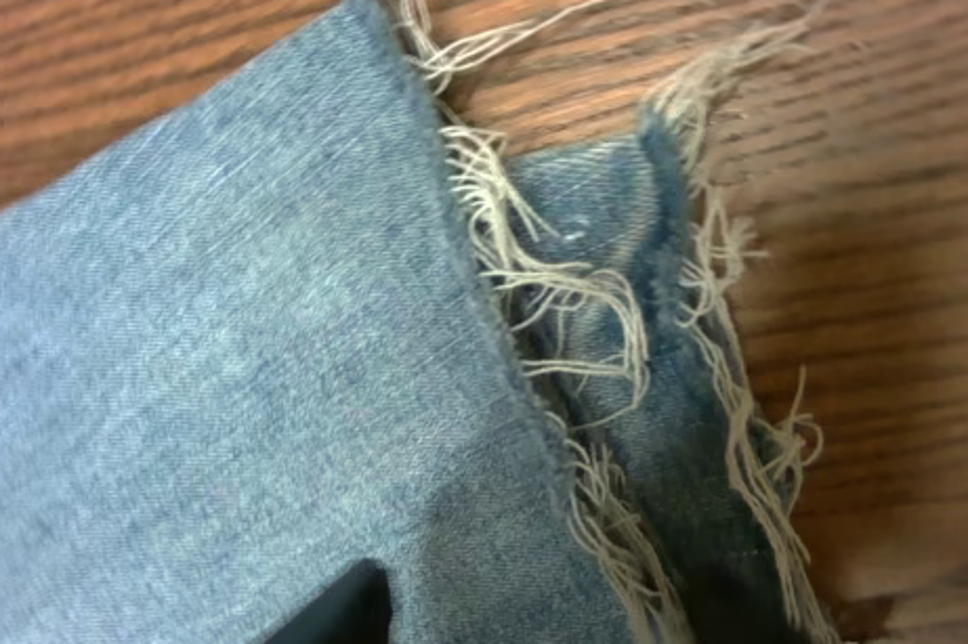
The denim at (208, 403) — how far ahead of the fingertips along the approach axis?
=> approx. 3.7 centimetres
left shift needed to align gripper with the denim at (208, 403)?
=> yes
